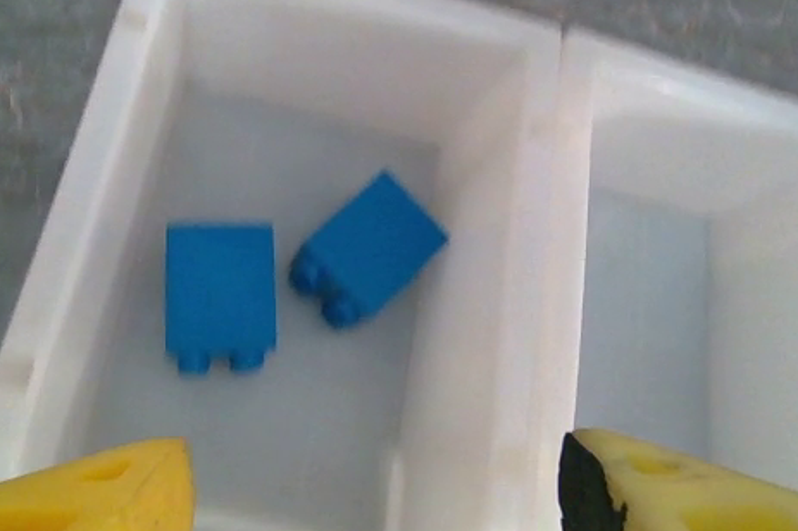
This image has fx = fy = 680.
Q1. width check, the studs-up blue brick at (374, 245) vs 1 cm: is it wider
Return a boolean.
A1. True

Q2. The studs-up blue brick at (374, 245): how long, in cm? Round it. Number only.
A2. 4

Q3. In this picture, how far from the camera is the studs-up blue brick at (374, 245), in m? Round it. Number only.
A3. 0.21

